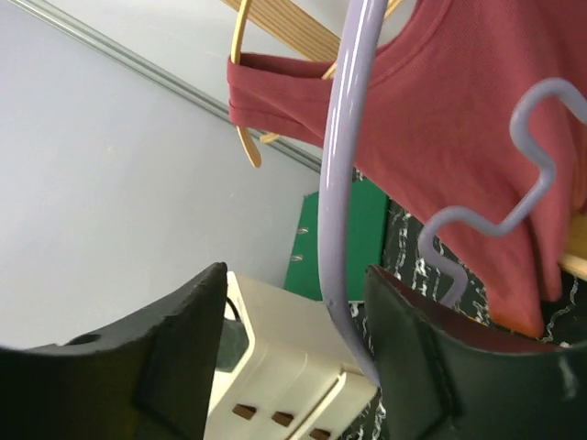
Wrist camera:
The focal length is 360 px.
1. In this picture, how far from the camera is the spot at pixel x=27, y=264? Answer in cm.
71.9
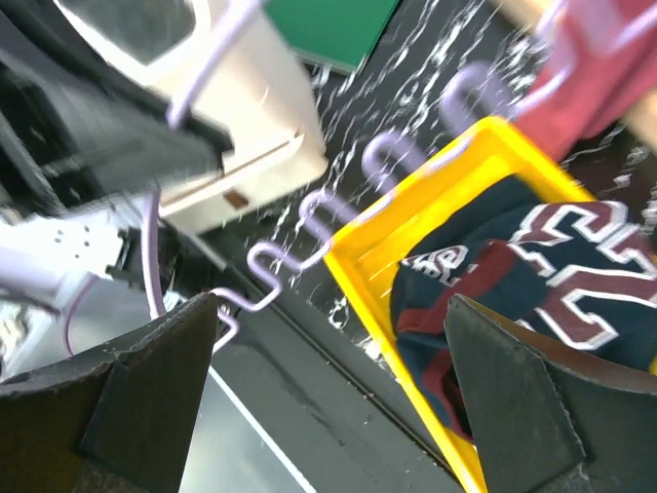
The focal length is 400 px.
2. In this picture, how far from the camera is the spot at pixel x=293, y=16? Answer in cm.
65.8
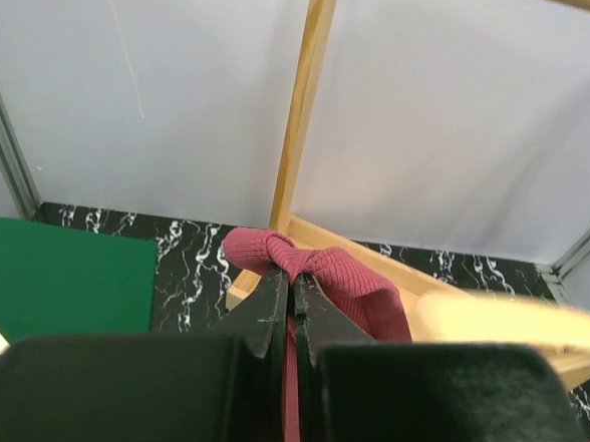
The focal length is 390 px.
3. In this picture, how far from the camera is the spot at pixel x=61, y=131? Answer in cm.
68.0
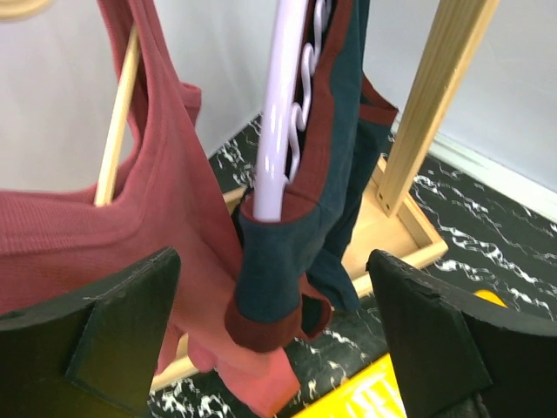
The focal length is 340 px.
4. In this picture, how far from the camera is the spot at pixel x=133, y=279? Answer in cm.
10.4
